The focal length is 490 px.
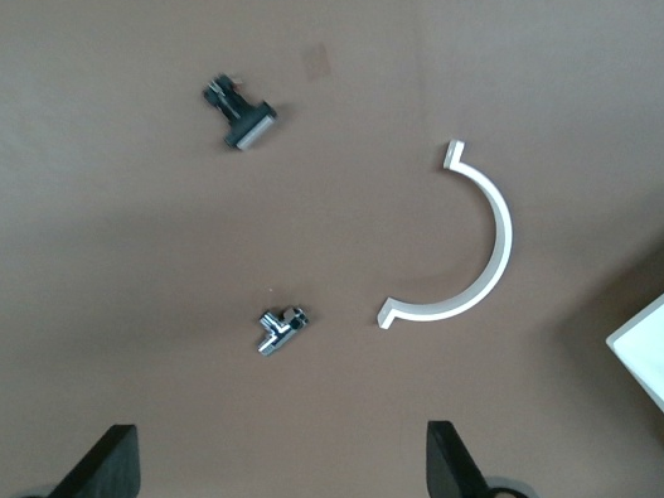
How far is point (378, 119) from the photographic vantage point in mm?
464

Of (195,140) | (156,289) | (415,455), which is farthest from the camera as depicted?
(415,455)

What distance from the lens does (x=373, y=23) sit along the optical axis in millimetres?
444

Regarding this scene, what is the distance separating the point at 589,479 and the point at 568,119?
0.409 m

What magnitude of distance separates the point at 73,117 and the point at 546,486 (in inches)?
25.40

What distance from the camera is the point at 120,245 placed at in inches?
19.08

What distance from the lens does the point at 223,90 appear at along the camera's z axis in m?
0.438

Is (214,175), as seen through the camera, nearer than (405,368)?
Yes

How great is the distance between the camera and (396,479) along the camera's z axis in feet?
1.841

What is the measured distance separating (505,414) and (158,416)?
38.5 cm

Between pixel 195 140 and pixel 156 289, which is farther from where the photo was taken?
pixel 156 289

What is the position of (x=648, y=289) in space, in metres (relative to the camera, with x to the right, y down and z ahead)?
(0.328, 0.042, 0.514)

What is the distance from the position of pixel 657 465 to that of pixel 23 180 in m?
0.751

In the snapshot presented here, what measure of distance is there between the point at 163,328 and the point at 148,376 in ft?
0.195

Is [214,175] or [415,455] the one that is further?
[415,455]

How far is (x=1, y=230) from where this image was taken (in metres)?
0.477

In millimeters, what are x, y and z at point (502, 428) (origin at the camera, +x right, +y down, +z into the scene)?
(190, 200, 549)

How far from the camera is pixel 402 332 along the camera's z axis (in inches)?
20.37

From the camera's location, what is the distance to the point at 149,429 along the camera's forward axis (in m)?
0.535

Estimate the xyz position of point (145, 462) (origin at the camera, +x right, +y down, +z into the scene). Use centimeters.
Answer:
(-21.2, 24.2, 54.5)

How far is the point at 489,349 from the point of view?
1.724 ft

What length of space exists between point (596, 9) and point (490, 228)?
219mm

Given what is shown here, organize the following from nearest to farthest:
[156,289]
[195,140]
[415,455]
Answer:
[195,140] → [156,289] → [415,455]
